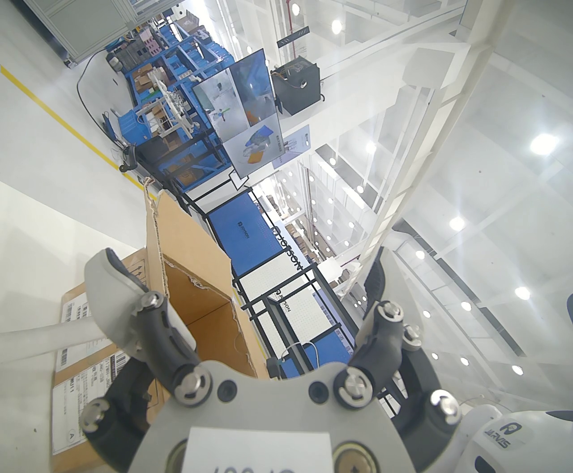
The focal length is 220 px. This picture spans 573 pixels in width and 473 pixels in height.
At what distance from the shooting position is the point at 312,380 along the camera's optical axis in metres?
0.07

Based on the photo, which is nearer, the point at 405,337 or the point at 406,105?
the point at 405,337

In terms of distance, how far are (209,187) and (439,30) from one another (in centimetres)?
423.3

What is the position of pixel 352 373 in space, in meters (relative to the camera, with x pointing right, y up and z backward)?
(0.024, -0.041, -0.065)

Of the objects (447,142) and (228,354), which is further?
(447,142)

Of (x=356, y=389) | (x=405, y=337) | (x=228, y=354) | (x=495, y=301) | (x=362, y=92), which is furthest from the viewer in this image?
(x=495, y=301)

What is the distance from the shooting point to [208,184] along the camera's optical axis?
3.59 m

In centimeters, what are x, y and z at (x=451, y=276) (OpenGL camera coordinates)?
(438.5, -87.4, -509.7)

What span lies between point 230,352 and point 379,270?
459mm

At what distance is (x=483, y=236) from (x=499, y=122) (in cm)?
205.9

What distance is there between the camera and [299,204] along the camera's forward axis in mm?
7869

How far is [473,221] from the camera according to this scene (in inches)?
155.18

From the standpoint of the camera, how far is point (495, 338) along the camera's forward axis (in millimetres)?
4575

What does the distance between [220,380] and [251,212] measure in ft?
12.28

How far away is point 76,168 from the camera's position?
4.967ft

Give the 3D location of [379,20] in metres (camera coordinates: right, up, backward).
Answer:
(1.911, 3.955, -3.535)

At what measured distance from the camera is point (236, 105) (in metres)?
2.31

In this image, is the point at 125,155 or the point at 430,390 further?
the point at 125,155

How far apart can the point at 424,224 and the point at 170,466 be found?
6343 mm

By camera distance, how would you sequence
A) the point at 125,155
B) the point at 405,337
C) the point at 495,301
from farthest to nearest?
1. the point at 495,301
2. the point at 125,155
3. the point at 405,337

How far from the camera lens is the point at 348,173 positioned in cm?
583.4

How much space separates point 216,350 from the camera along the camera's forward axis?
0.48 meters

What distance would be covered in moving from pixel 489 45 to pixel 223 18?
650.7 cm
